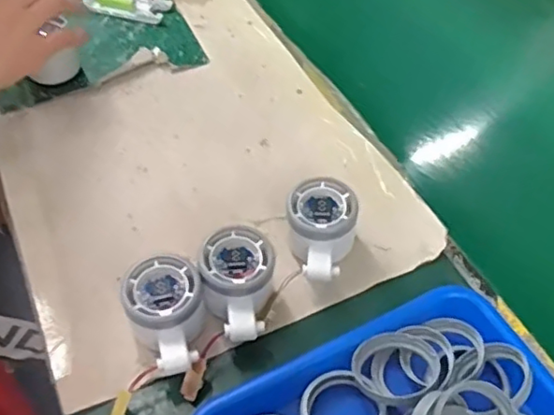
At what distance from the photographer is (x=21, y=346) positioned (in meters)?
0.679

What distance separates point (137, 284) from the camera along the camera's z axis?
431mm

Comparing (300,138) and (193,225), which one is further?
(300,138)

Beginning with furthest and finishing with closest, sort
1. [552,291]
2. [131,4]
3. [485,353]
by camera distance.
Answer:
[131,4] → [552,291] → [485,353]

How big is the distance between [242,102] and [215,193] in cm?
12.2

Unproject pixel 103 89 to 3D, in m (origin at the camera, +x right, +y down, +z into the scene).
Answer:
(-0.181, -0.123, 0.628)

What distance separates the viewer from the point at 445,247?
51.5 cm

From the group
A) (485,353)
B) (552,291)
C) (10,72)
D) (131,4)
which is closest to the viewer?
(485,353)

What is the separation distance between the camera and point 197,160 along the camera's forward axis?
1.874 feet

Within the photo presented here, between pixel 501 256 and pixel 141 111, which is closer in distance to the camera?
pixel 141 111

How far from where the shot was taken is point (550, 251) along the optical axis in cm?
65.8

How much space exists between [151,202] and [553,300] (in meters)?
0.431

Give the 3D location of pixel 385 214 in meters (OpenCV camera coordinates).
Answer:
(0.095, 0.006, 0.529)

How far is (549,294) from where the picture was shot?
0.646 metres

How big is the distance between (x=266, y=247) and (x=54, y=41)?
0.940 feet

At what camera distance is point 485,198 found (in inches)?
28.06

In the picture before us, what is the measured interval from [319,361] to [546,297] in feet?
1.110

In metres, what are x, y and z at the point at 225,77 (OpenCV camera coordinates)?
(-0.055, -0.141, 0.651)

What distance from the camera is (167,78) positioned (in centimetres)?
64.5

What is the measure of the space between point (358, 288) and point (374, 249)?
3.9 centimetres

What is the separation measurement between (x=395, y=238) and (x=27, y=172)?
33.3 centimetres

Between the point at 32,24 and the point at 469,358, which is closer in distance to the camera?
the point at 469,358

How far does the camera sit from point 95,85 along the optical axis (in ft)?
2.065
